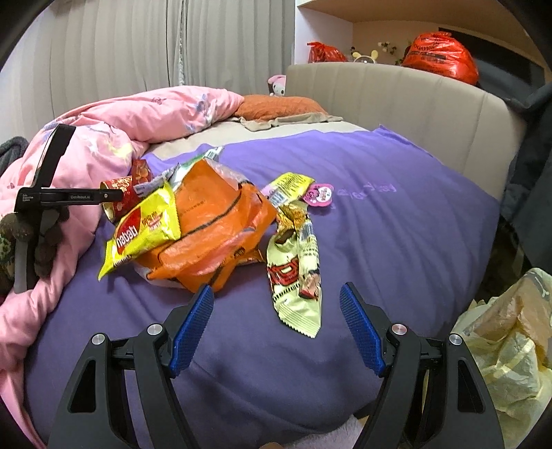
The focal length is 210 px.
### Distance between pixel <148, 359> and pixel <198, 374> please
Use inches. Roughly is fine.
About 4in apart.

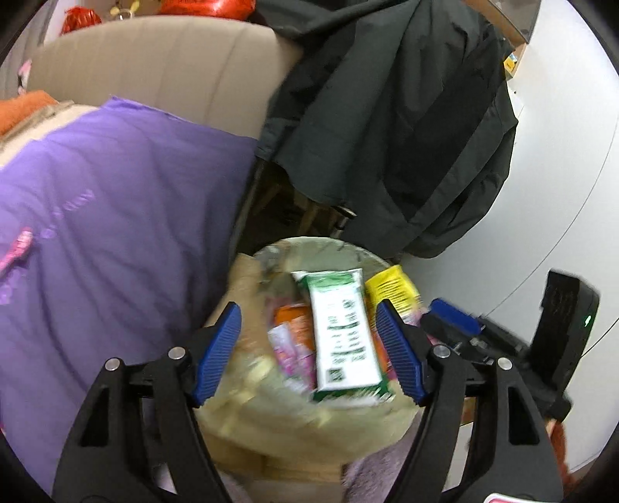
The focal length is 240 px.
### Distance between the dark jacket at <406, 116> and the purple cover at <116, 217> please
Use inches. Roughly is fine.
About 21in apart.

